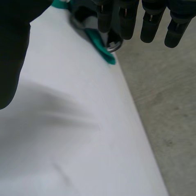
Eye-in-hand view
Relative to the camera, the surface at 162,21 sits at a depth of seven hundred forty millimetres.
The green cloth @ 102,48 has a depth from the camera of five hundred forty-eight millimetres.
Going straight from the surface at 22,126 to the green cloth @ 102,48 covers four hundred twenty-one millimetres.
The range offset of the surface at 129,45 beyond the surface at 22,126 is six hundred twelve millimetres.
